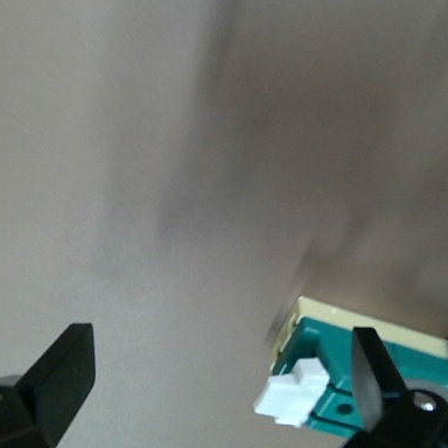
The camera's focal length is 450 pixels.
> How much more must the gripper move forward for its fingers to be level with the load switch at pixel (324, 350) (inches)? No need to be exact. Don't use digits.
Two inches.
